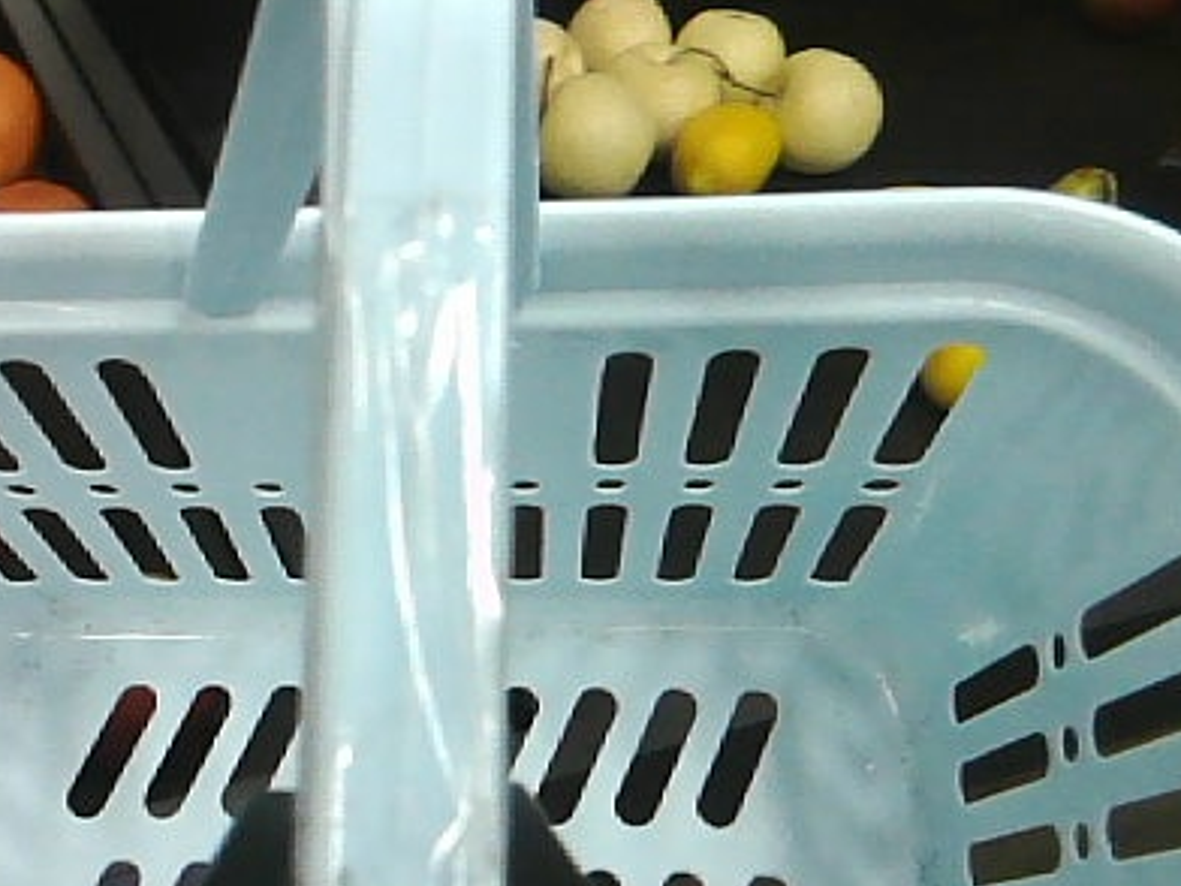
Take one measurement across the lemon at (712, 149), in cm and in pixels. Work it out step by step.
Physical span ≈ 7.1 cm
Opposite edges: (673, 149), (781, 149)
Span in the image = 781 − 673 = 108 px
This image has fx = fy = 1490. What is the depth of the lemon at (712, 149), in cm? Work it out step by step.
Depth = focal length × physical span ÷ span in the image = 1490 × 7.1 ÷ 108 = 98.0 cm
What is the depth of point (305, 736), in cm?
9.7
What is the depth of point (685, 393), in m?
0.245
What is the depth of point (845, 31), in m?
1.173
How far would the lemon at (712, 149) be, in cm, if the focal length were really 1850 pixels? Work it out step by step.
Depth = focal length × physical span ÷ span in the image = 1850 × 7.1 ÷ 108 = 121.6 cm
